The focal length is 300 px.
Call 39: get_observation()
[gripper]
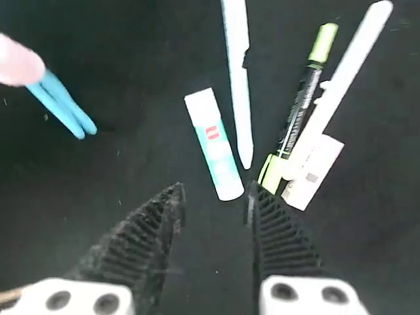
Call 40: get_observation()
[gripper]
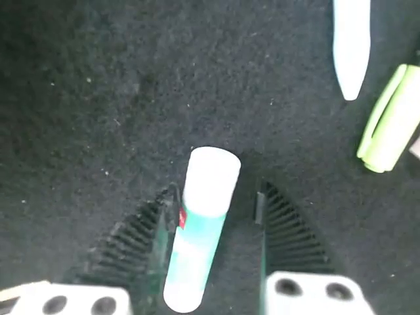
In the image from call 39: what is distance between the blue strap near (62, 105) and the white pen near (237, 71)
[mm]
Roughly 121 millimeters

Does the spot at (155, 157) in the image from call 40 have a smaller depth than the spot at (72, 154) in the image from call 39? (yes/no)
Yes

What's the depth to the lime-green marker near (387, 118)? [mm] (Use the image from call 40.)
Roughly 117 millimeters

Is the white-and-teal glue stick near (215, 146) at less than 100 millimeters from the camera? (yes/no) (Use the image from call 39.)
No

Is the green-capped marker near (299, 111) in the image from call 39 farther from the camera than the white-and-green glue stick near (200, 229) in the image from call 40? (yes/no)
Yes

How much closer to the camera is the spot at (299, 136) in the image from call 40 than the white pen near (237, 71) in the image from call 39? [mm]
89 millimeters

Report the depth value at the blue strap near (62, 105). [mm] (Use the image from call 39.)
Roughly 194 millimeters

